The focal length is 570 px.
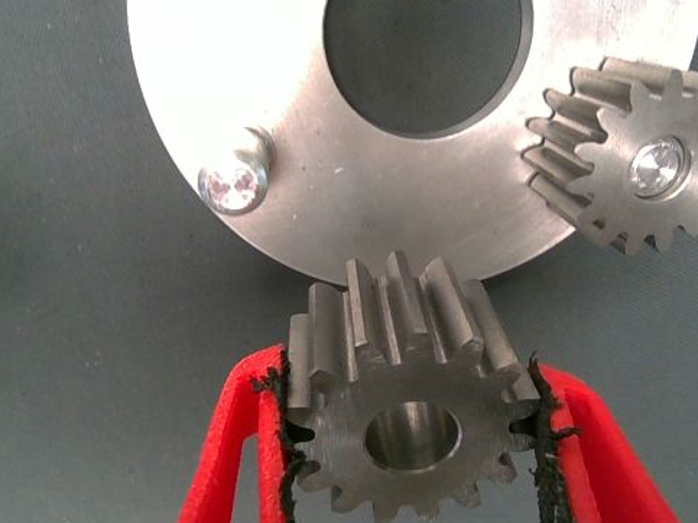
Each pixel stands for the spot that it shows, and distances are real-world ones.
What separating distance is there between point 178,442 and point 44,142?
103 mm

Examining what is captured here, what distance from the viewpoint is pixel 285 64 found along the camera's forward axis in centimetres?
13.4

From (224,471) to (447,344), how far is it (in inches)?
1.41

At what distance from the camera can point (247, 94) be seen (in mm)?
135

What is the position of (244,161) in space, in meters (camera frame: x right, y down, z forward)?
(-0.022, -0.021, 0.117)

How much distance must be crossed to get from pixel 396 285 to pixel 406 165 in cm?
6.2

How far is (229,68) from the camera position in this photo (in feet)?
0.434

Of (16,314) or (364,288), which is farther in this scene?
(16,314)

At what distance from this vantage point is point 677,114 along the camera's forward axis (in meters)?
0.120

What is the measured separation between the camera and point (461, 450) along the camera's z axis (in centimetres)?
9.0

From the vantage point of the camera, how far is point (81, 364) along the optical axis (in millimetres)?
170

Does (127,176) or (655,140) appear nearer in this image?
(655,140)

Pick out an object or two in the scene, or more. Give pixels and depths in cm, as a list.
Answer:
- round plate (240, 45): 13.1 cm

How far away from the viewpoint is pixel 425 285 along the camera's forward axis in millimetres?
99

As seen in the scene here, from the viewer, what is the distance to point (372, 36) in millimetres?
139

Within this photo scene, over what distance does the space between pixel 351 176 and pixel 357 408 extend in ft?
0.250

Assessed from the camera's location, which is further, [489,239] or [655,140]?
[489,239]

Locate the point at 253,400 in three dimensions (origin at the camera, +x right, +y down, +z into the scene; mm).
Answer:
(-15, 22, 88)
